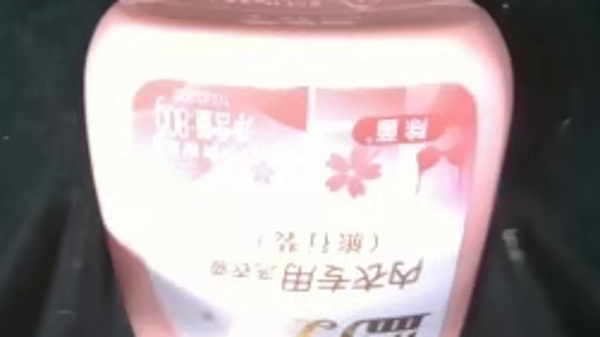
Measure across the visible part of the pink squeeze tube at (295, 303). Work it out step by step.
Physical span ≈ 5.1 cm
Endpoints: (125, 303), (467, 303)
Span in pixels = 467 - 125 = 342 px
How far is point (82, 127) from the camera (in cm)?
11.8
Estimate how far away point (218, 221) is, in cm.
10.2
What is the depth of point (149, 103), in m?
0.100
